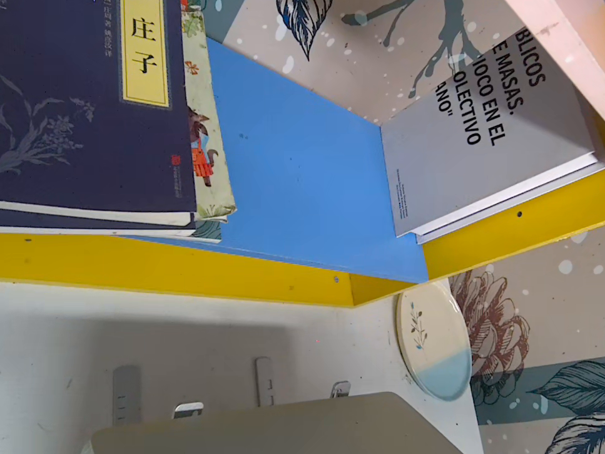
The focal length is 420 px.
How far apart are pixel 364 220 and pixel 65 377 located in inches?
12.88

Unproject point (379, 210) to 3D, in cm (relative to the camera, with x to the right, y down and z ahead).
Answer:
(9.4, -1.8, 51.2)

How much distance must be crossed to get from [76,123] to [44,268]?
0.167 metres

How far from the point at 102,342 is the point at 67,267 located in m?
0.072

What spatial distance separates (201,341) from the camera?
0.461 meters

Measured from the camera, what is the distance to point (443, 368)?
0.724 meters

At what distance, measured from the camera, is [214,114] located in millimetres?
372

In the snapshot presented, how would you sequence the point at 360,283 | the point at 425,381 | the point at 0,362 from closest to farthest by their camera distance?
the point at 0,362
the point at 360,283
the point at 425,381

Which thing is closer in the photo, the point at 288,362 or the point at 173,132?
the point at 173,132

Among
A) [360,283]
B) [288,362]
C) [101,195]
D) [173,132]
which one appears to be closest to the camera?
[101,195]

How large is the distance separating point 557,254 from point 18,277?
0.820 m

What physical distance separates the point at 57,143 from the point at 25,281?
0.552 feet

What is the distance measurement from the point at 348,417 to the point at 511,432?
0.574 m

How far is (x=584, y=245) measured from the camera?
28.88 inches

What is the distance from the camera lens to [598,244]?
0.717m

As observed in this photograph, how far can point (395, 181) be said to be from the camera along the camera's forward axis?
21.02 inches

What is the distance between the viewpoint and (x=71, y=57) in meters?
0.284

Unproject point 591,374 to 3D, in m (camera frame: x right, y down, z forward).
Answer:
(0.489, 0.234, 0.687)

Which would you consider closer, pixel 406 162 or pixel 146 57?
pixel 146 57

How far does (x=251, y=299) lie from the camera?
0.512m

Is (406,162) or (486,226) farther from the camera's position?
(406,162)

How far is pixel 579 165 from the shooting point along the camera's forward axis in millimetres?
390

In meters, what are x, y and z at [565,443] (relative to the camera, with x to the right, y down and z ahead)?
(0.452, 0.348, 0.695)
